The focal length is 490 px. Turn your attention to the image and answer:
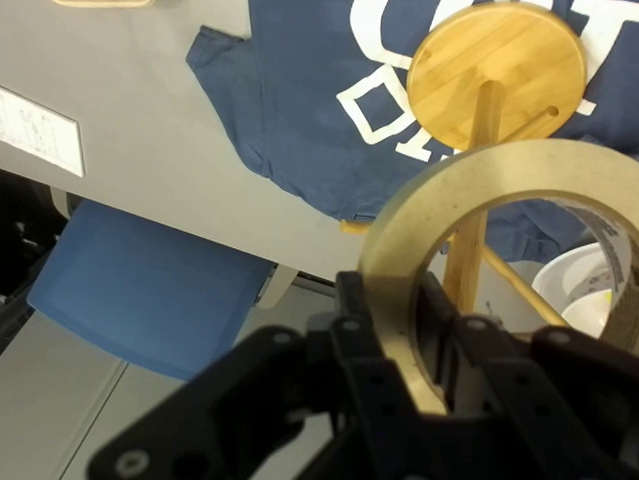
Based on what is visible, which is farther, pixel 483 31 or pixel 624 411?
pixel 483 31

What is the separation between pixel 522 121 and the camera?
1.680 feet

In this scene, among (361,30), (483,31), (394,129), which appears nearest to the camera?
(483,31)

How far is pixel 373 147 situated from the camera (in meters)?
0.602

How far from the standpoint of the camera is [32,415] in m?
1.712

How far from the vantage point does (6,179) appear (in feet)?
6.931

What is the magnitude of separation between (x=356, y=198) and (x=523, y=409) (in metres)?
0.591

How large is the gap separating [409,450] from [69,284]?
1.124 m

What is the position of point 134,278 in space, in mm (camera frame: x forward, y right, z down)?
(1068, -413, 86)

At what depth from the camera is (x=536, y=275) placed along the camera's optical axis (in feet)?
2.203

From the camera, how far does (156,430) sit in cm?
8.8

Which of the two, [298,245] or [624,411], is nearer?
[624,411]

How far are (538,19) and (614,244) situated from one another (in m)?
0.342

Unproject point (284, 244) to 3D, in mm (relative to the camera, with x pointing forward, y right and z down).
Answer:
(823, -60, 7)

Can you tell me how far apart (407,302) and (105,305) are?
1.030 meters

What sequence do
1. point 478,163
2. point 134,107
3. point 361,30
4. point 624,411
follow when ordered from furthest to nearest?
point 134,107, point 361,30, point 478,163, point 624,411

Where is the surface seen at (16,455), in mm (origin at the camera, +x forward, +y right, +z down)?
(1631, -1048, 744)

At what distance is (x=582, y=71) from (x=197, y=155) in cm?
49.6

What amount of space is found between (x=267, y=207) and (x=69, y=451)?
144.6 centimetres

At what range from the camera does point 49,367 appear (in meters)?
1.824

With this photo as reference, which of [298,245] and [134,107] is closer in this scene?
[134,107]

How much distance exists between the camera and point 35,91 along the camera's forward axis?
2.371 feet

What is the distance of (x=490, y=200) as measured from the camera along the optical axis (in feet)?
0.493
